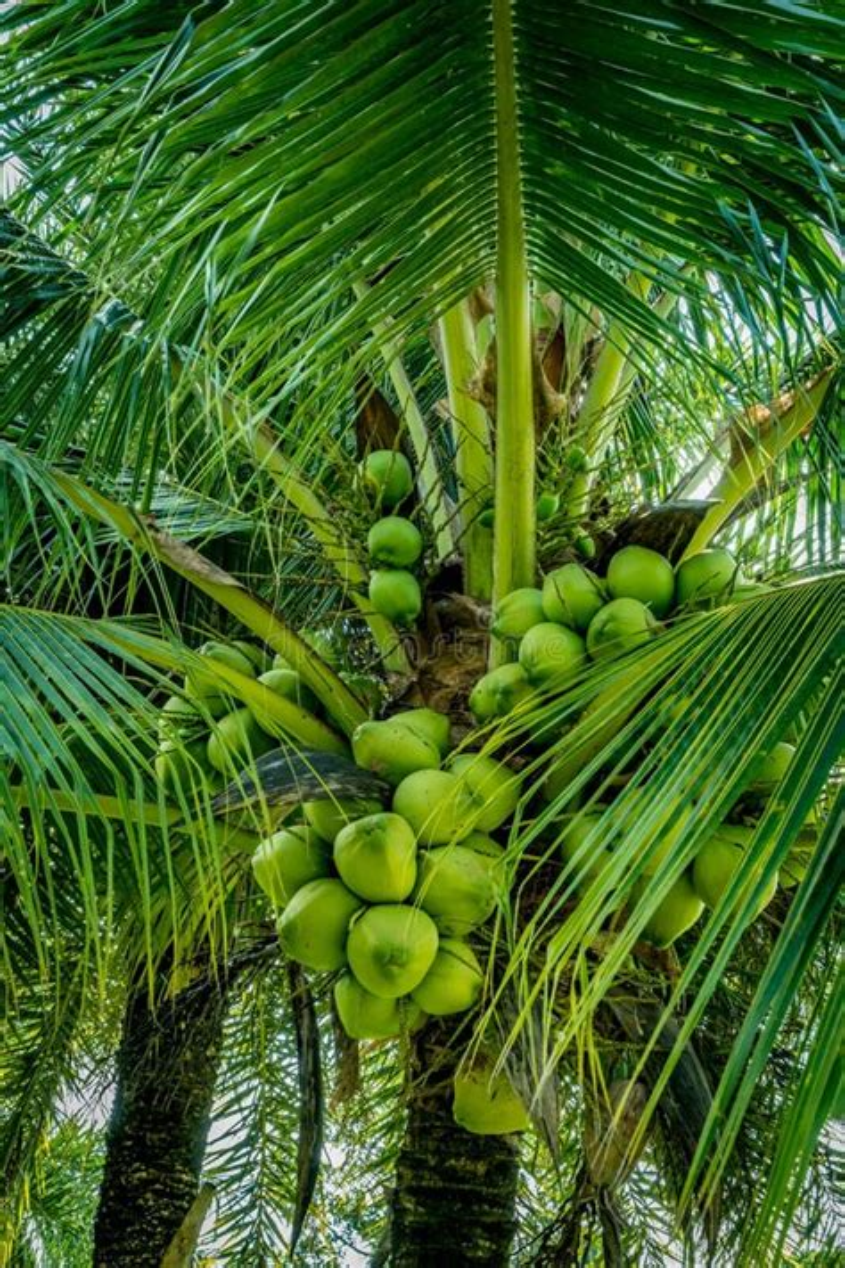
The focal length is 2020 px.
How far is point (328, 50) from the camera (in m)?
3.583
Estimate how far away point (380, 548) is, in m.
4.960
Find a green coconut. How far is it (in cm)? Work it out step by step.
Position in the image: (391, 949)
Endpoints: (369, 990), (412, 908)
Apparent size = √((412 - 369)² + (990 - 908)²) = 93 px
Physical size ≈ 19.0 cm
Depth = focal length · physical size / apparent size = 2020 · 19.0 / 93 = 412.7 cm
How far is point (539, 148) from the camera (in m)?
3.828
